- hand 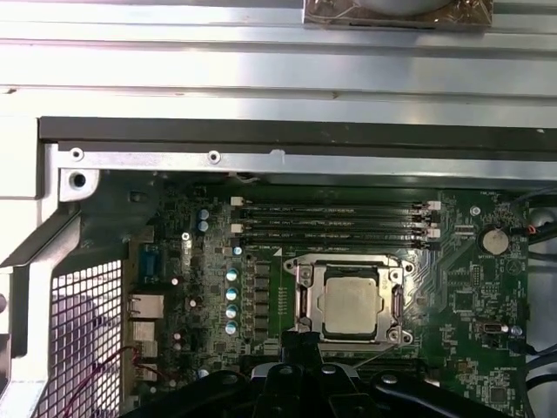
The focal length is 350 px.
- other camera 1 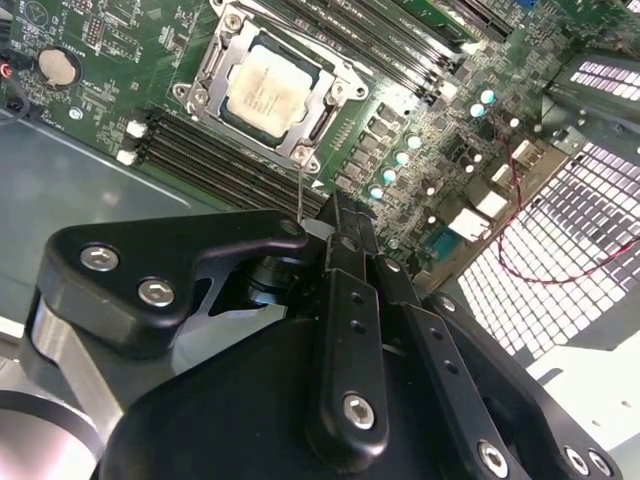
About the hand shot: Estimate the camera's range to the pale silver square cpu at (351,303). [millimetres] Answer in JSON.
{"answer_mm": 264}
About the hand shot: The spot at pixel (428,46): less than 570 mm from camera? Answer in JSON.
{"answer": true}
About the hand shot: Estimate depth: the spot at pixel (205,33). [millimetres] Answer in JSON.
{"answer_mm": 298}
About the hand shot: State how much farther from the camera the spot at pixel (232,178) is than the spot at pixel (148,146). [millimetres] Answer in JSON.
{"answer_mm": 143}
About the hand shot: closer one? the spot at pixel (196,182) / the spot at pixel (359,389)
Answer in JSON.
{"answer": "spot at pixel (359,389)"}
